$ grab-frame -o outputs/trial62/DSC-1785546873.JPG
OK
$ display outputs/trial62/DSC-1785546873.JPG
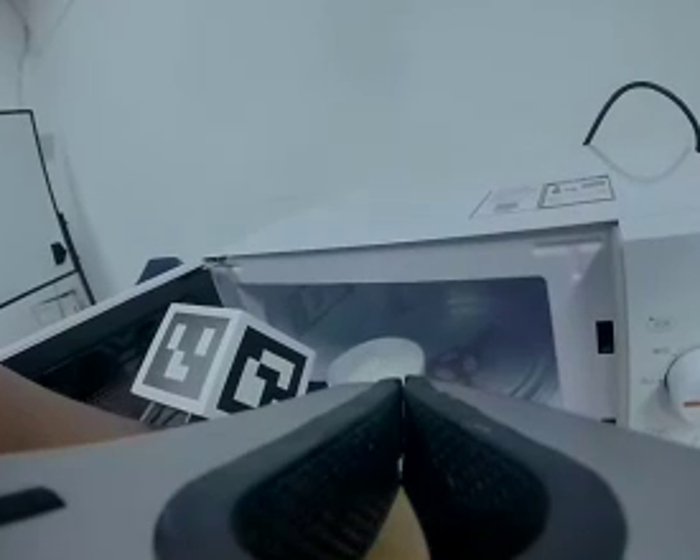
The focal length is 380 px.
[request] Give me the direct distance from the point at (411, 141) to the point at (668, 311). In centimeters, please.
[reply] 68.4
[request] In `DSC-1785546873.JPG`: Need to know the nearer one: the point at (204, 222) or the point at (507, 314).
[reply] point at (507, 314)
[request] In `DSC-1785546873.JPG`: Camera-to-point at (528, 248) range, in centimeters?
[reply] 19.5
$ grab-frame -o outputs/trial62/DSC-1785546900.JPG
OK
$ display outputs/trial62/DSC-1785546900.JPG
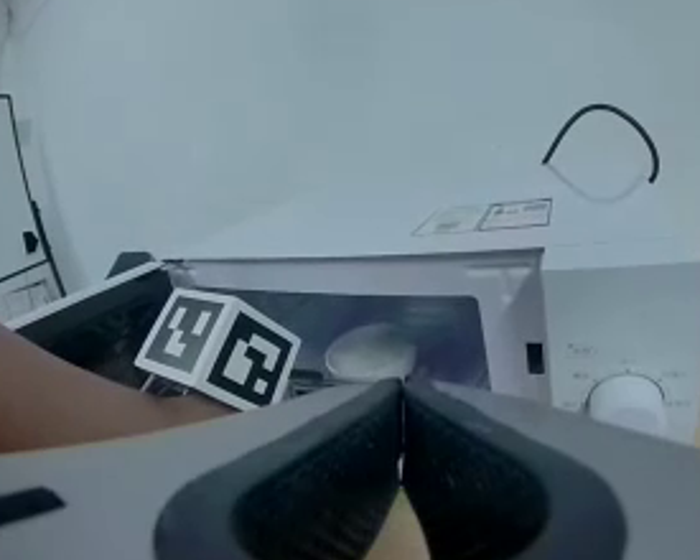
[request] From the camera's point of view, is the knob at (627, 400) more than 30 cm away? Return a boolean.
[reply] false
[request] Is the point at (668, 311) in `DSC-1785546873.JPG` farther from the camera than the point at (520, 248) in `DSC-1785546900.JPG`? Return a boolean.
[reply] false
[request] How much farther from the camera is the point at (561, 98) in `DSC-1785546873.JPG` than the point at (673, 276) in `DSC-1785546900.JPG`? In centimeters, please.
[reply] 42.7
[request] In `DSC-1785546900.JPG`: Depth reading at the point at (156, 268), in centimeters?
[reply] 34.6
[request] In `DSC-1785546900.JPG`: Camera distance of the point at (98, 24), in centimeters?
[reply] 111.4
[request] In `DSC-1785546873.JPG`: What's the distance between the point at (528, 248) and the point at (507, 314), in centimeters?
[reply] 30.0
